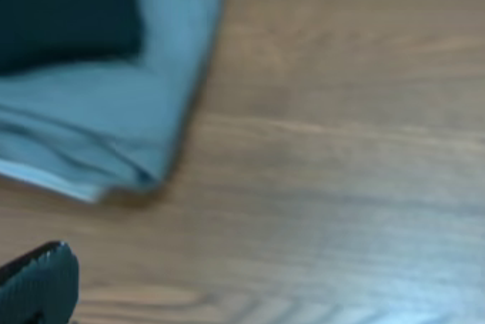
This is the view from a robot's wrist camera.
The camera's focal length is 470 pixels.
Going 60 cm along the direction the fingers point: short of the black fabric located at [27, 6] still? Return a boolean.
false
Compute the lateral displacement of the black fabric located at [27, 6] from the center of the fingertips. Tell me briefly.
Probably 21.2 cm to the left.
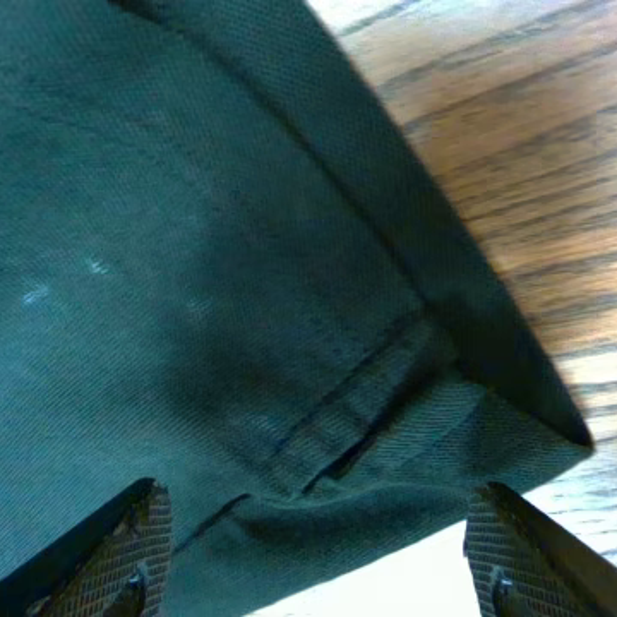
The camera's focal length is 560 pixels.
Going 6 cm along the direction the fingers point: short of the black fabric located at [137, 276] still? Return a boolean.
false
Compute the lateral displacement of the black fabric located at [137, 276] from the center of the fingertips. Tell me briefly.
Probably 3.6 cm to the left.
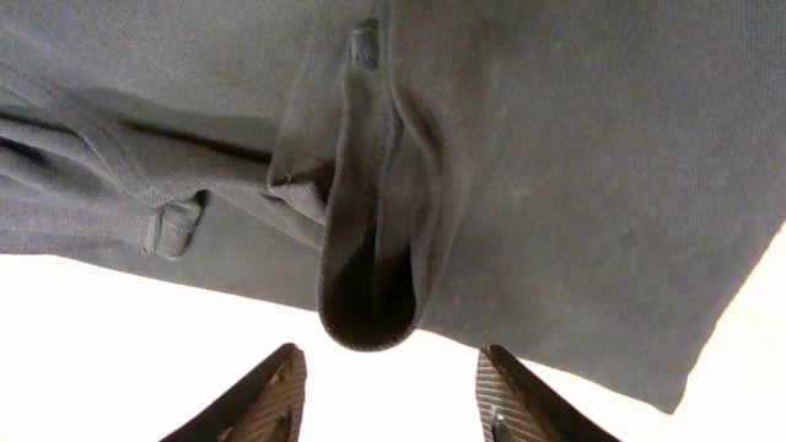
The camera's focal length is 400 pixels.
Going 4 cm along the direction the fingers point: short of the black fabric located at [522, 176] still? Return a boolean.
true
Compute the lateral displacement of the black fabric located at [522, 176] from the center of the fingertips. Tell me briefly.
Probably 4.7 cm to the right.
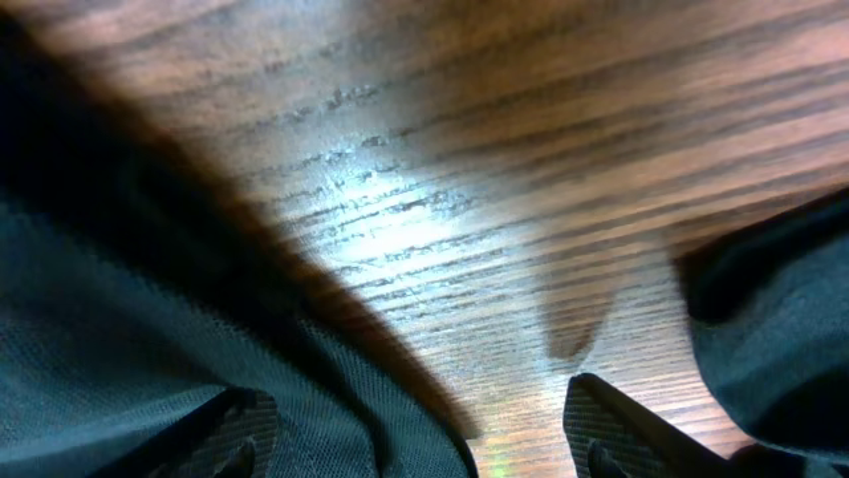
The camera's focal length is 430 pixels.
Compute the lateral displacement of the black fabric located at [154, 318] from the center of the fingertips. Tell me briefly.
Probably 4.6 cm to the left.
